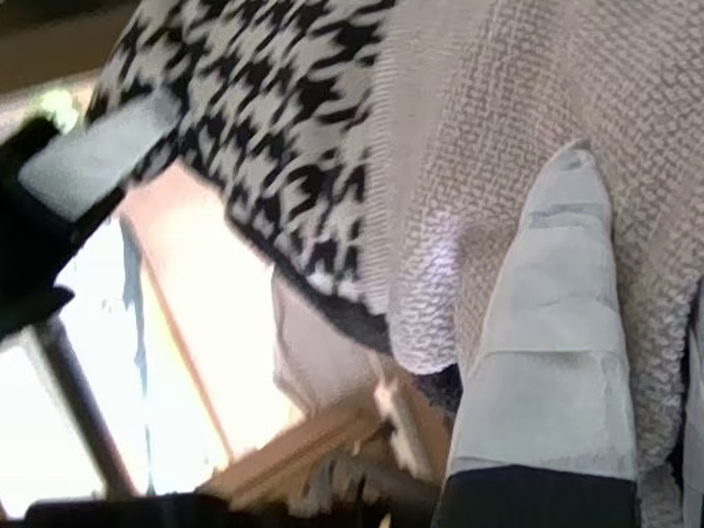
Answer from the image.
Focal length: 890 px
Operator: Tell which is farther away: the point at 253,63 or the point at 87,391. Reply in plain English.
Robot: The point at 87,391, I'd say.
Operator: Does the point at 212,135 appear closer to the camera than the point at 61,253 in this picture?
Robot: Yes
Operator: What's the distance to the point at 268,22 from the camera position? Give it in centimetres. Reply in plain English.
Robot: Looks like 30.7 cm.
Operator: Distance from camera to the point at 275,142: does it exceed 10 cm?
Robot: Yes
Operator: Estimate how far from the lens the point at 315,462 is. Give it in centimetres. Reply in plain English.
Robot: Roughly 168.6 cm.
